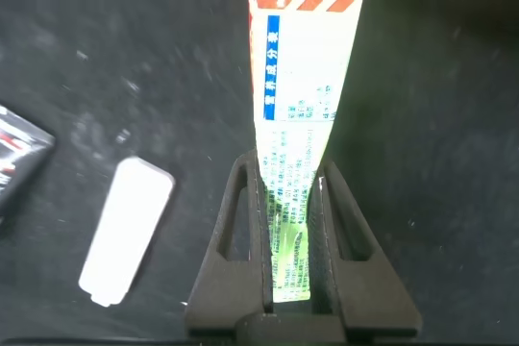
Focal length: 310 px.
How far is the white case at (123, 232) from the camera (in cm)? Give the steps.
Real size ≈ 4.1 cm
Opposite edges: (98, 222), (149, 244)
Size in pixels = √((149 − 98)² + (244 − 222)²) = 56 px
Depth = focal length × real size / size in pixels = 310 × 4.1 / 56 = 22.7 cm
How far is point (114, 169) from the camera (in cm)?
22.1
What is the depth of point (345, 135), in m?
0.191
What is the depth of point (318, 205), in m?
0.102
